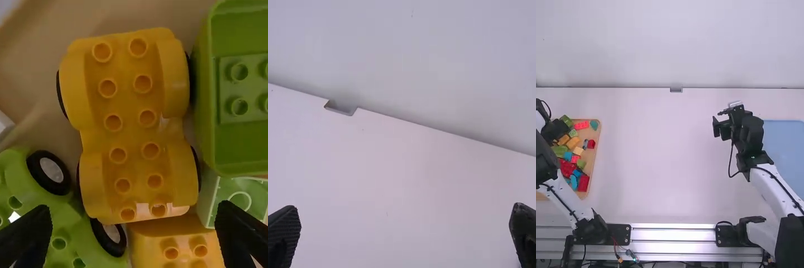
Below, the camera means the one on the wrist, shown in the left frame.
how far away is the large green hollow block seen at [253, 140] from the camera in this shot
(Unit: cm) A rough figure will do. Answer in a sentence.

Looking through the camera, the large green hollow block seen at [253, 140] is about 10 cm away.

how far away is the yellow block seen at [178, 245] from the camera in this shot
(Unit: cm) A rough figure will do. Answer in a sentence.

Looking through the camera, the yellow block seen at [178, 245] is about 12 cm away.

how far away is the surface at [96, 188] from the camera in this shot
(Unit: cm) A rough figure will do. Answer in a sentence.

Looking through the camera, the surface at [96, 188] is about 10 cm away.

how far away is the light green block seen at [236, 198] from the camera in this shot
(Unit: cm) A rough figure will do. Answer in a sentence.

Looking through the camera, the light green block seen at [236, 198] is about 12 cm away.

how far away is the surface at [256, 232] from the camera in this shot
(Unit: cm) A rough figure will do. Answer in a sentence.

Looking through the camera, the surface at [256, 232] is about 7 cm away.

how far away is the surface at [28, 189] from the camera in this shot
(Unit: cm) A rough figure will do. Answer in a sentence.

Looking through the camera, the surface at [28, 189] is about 11 cm away.

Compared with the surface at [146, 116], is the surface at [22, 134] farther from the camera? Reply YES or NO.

YES

